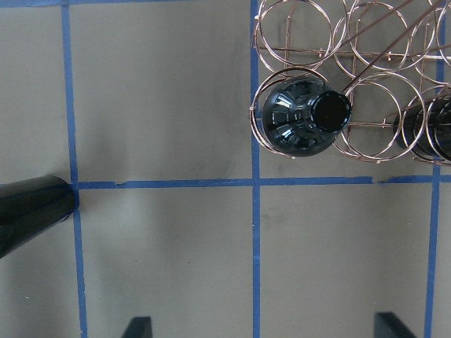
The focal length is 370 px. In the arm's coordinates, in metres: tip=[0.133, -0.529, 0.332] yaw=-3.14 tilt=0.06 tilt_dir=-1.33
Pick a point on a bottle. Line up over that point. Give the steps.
Bottle: at (306, 114)
Spot straight below the gripper: (246, 218)
Gap right in the picture ~ 0.036 m
Gap up in the picture ~ 0.102 m
Picture right, in the arm's axes = (cos(yaw), sin(yaw)) = (cos(-3.14), sin(-3.14)) = (-1.000, -0.002)
Picture up, in the arm's axes = (-sin(yaw), cos(yaw)) = (0.002, -1.000)
Move = gap right * picture right + gap up * picture up = 0.036 * (-1.000, -0.002) + 0.102 * (0.002, -1.000) = (-0.036, -0.102) m
Target = tip + move = (0.133, -0.529) + (-0.036, -0.102) = (0.097, -0.631) m
Distance to move = sqrt((-0.036)**2 + (-0.102)**2) = 0.108 m
Lined up already (within 0.02 m)? 0.108 >= 0.02, so no
